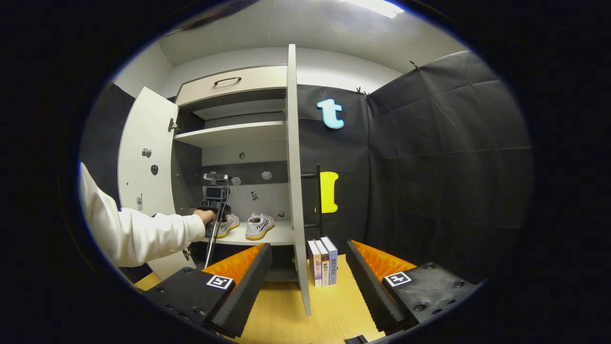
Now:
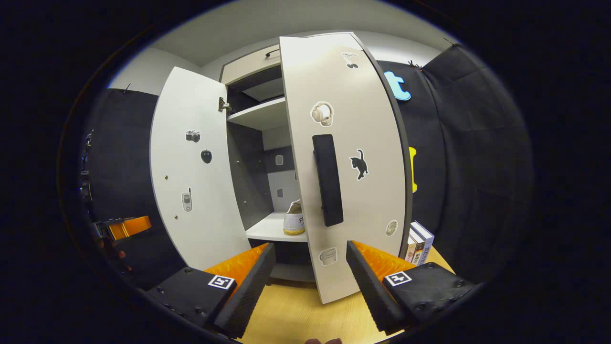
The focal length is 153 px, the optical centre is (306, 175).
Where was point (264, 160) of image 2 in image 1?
[200, 174]
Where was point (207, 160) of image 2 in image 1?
[154, 173]
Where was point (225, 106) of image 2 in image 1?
[174, 126]
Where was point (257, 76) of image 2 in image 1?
[203, 102]
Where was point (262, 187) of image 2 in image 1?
[197, 197]
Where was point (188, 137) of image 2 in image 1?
[143, 153]
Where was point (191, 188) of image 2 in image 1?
[142, 193]
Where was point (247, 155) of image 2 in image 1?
[185, 169]
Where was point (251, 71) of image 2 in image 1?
[199, 98]
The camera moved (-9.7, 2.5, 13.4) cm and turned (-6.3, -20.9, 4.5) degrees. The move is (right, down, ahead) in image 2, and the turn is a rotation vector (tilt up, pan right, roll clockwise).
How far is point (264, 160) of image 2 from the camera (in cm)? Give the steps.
Same point in image 1: (200, 174)
Lens distortion: too large to triangulate
Estimated depth: about 69.4 cm
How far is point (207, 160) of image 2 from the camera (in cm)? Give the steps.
Same point in image 1: (154, 173)
Lens distortion: too large to triangulate
Estimated depth: about 34.5 cm
